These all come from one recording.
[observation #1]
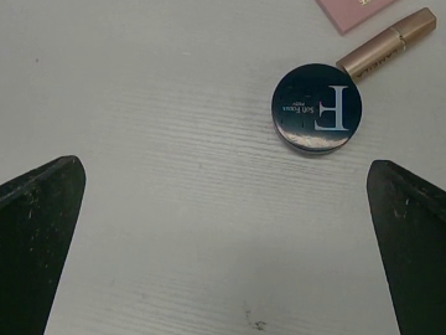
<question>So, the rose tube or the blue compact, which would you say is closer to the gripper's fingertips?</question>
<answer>the blue compact</answer>
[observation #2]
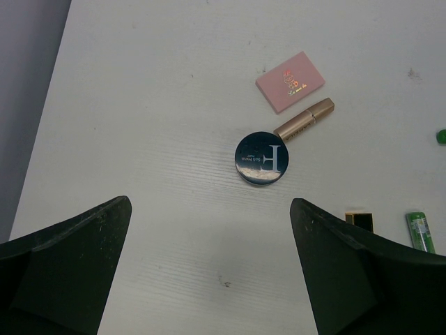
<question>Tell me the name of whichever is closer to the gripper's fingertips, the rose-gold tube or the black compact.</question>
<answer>the black compact</answer>
